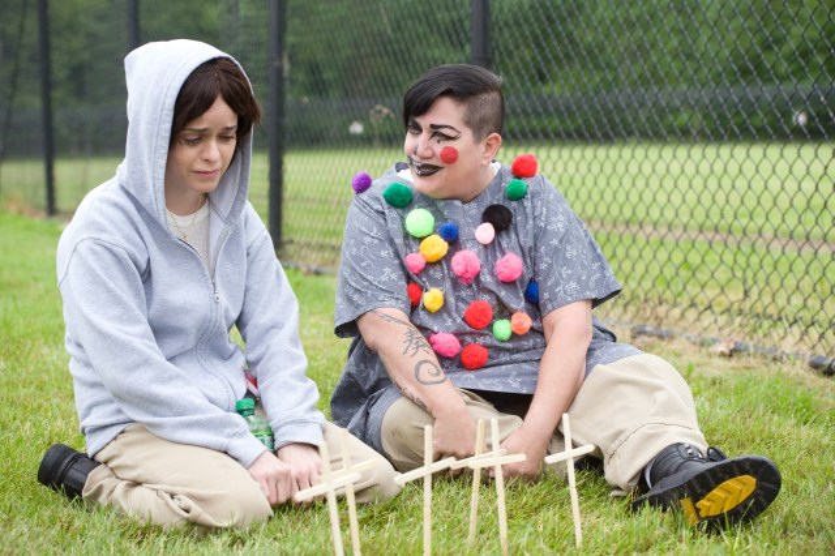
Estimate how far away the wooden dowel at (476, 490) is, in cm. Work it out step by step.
Edges: (483, 419), (470, 545)
True size: about 25.8 cm
Size in pixels = sqrt((483 - 470)^2 + (545 - 419)^2) = 127 px
Focal length: about 1010 px
Distance = focal length * true size / size in pixels = 1010 * 25.8 / 127 = 205.2 cm
